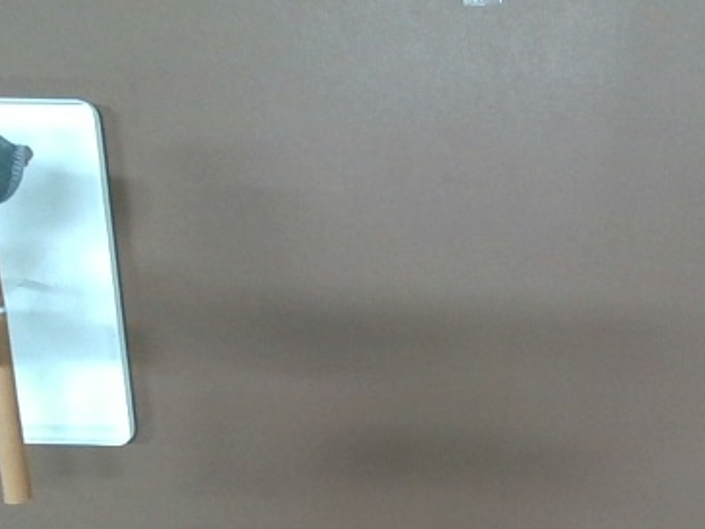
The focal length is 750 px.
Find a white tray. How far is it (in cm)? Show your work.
Pixel: (55, 229)
Opposite edges: (34, 99), (83, 444)
Size in pixels = √((83 - 34)² + (444 - 99)²) = 348 px
Physical size ≈ 23.9 cm
Distance = focal length × physical size / size in pixels = 750 × 23.9 / 348 = 51.5 cm
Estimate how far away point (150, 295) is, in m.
0.525
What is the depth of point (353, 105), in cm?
48.7
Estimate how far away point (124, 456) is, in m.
0.560
